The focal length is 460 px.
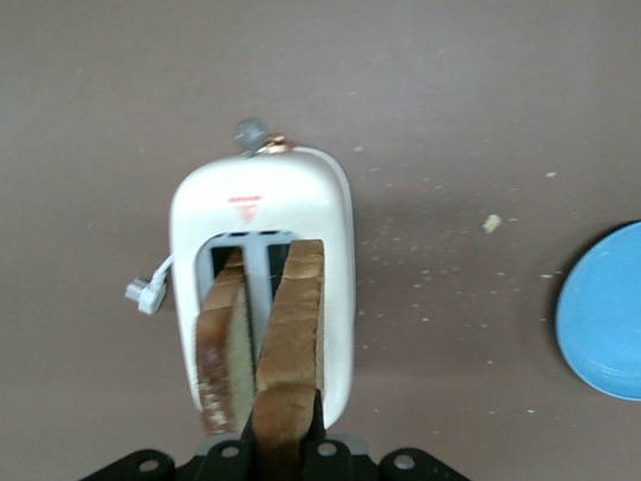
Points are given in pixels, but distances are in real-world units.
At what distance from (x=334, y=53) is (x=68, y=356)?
44.9 cm

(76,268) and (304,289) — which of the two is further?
(76,268)

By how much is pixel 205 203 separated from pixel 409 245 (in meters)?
0.241

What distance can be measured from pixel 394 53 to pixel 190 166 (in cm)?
23.2

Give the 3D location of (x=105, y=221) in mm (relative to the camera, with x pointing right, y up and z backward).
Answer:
(-232, 21, -488)

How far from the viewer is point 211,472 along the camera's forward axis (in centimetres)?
10.6

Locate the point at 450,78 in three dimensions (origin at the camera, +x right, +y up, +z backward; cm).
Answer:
(12.6, 15.7, -44.2)

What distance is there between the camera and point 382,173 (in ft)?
1.525

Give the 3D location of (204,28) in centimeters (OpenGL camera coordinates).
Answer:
(-11.3, 20.6, -44.1)

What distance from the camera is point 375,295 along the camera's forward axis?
0.493 m

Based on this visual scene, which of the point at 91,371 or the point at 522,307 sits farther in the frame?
the point at 91,371

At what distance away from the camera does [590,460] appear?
525 mm

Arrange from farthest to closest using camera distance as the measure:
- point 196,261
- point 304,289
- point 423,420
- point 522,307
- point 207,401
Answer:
point 423,420, point 522,307, point 196,261, point 207,401, point 304,289

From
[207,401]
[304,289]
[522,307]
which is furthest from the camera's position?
[522,307]

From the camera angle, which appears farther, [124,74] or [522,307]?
[522,307]

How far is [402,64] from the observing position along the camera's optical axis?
1.446ft

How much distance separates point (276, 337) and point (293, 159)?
0.622ft

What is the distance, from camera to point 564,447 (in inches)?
20.60

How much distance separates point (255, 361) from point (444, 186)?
25.8 cm

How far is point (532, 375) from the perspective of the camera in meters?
0.505

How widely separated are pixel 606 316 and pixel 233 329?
0.406 metres

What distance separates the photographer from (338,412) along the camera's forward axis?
355 millimetres

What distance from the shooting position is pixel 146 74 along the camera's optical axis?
45.3cm
